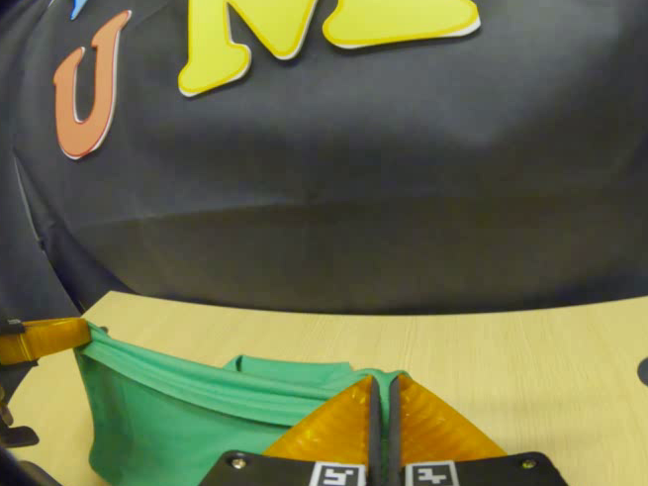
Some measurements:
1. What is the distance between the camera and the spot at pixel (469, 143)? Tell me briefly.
248 millimeters or so.
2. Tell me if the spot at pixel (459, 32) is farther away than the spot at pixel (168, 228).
no
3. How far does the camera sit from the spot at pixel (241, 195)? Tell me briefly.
Looks like 359 millimeters.
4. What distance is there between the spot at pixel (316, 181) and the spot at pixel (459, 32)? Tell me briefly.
Approximately 218 millimeters.
